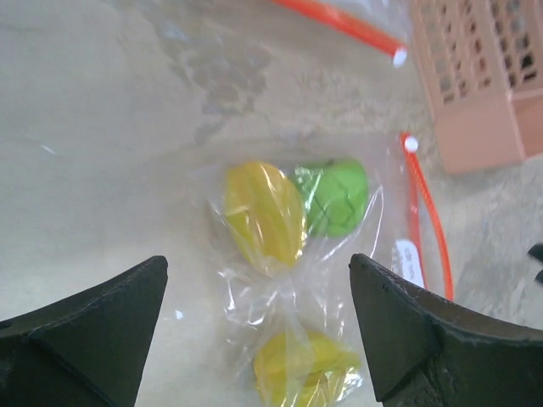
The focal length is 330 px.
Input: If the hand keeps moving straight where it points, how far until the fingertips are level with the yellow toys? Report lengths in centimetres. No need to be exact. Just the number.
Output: 8
